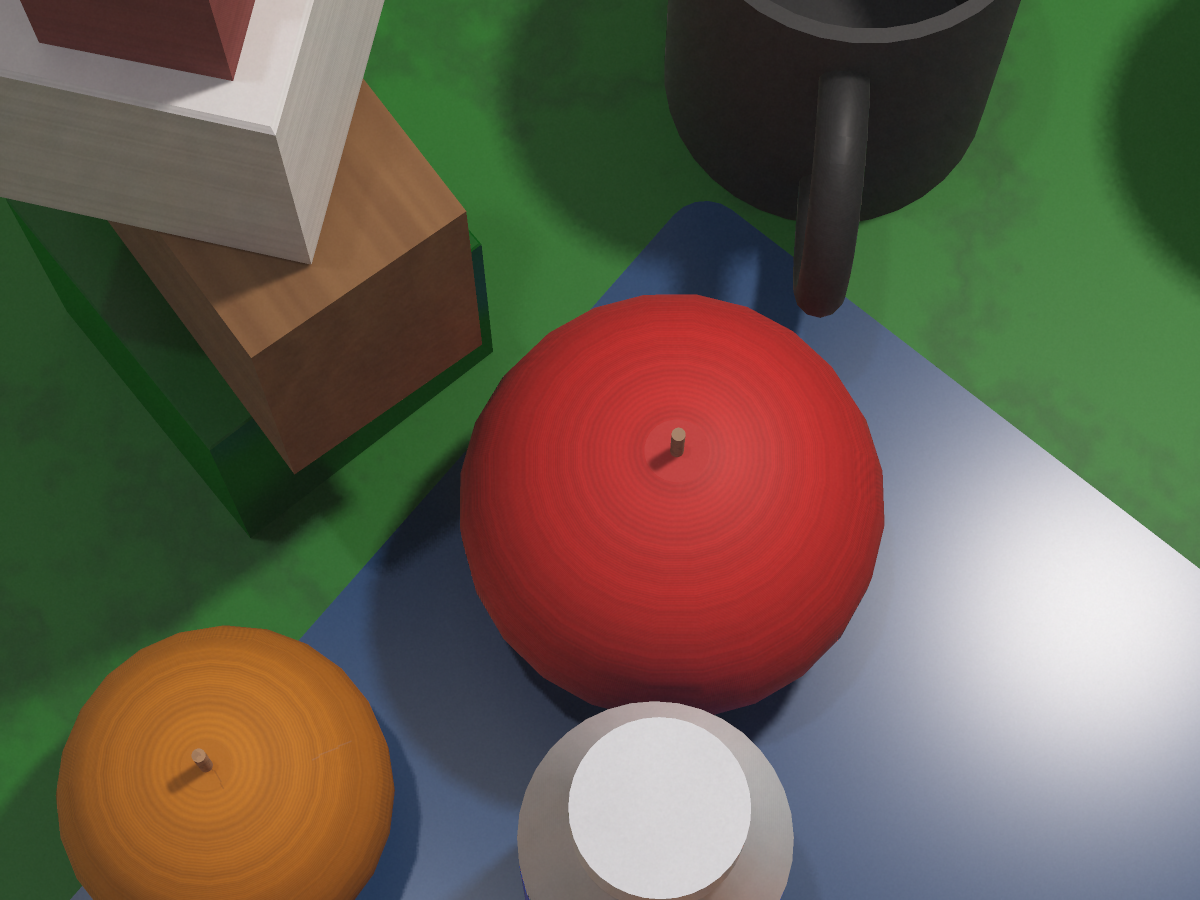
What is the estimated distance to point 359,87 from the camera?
0.461 m

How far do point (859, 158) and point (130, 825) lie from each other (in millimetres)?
182

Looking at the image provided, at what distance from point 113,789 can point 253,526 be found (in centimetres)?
8.2

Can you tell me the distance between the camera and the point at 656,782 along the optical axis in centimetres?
45.6

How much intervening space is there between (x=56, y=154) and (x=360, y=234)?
0.172 ft

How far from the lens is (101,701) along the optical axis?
20.41 inches

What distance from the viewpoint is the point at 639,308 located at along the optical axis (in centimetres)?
52.6

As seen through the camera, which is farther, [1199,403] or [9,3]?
[1199,403]

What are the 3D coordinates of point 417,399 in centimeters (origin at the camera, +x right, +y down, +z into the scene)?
(-3.8, -1.1, 58.0)

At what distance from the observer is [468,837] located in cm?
56.0

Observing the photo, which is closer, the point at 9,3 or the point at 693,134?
the point at 9,3

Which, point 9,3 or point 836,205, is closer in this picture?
point 9,3

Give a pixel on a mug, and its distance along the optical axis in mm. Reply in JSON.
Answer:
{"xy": [840, 82], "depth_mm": 521}

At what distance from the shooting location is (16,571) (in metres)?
0.576

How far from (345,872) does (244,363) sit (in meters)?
0.107

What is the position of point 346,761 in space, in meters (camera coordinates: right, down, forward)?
(-0.047, 0.058, 0.514)

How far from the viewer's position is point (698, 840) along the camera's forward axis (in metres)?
0.453

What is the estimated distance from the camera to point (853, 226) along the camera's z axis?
522 mm
